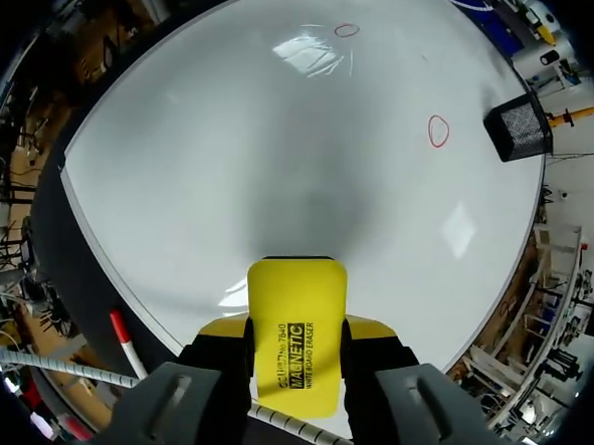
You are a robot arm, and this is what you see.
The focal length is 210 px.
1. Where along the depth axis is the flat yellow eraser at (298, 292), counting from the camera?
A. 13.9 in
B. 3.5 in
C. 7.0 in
B
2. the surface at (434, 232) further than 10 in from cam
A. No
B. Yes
A
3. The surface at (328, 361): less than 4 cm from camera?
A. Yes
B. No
B
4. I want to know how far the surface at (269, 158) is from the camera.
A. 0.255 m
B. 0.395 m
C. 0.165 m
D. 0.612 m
C
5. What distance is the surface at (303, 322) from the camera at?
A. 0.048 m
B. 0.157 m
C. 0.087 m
C
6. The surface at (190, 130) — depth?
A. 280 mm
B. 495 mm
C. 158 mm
C
